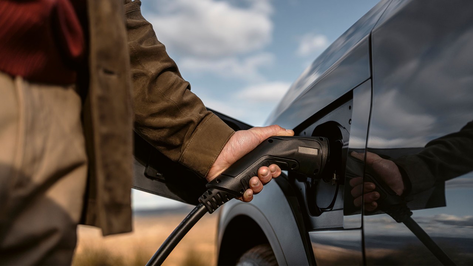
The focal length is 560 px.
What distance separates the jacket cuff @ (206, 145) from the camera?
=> 0.998 meters from the camera.
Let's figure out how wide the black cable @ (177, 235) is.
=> Best guess: 0.021 meters.
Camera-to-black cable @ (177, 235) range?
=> It's about 0.975 meters away.
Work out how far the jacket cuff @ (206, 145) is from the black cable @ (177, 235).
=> It's about 0.167 meters.
